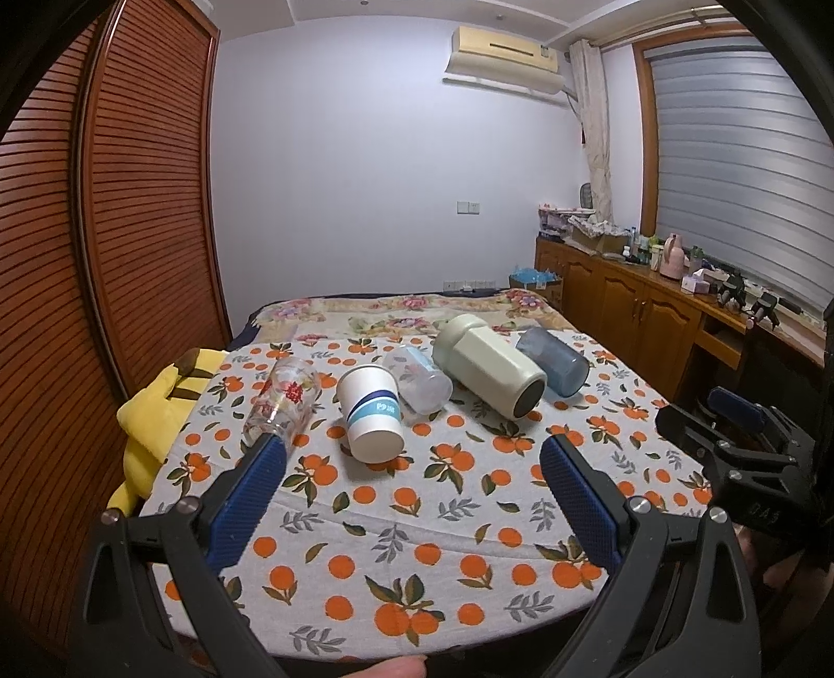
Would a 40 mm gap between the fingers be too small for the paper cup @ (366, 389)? Yes
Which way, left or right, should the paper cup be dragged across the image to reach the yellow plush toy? Left
